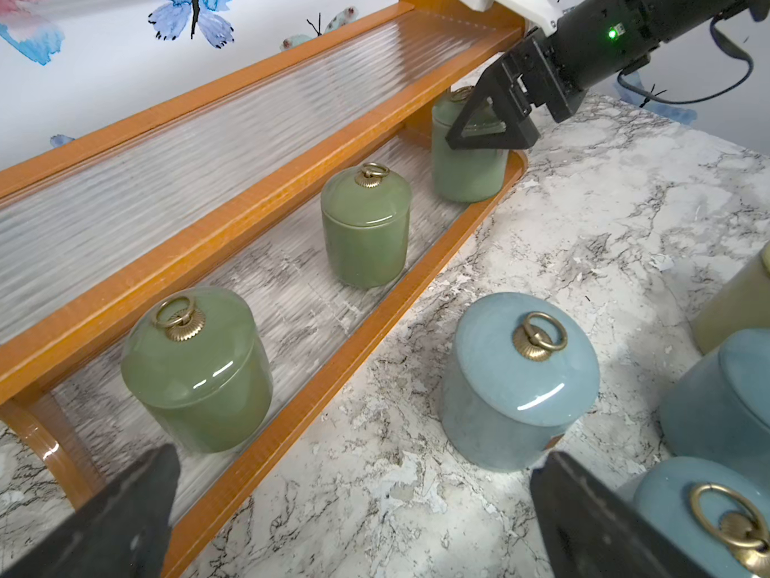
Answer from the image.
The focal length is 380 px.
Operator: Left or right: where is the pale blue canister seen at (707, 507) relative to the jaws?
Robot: right
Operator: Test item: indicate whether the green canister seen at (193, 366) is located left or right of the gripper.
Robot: left
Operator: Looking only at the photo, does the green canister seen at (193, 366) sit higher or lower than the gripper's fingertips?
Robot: higher
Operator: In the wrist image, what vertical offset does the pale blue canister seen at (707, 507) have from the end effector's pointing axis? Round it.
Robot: down 8 centimetres
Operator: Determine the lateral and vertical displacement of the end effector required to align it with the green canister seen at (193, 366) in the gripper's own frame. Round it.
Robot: left 8 centimetres and down 5 centimetres
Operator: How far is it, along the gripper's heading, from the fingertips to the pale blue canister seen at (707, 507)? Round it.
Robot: 4 centimetres
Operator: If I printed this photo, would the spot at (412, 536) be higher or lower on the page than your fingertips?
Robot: lower
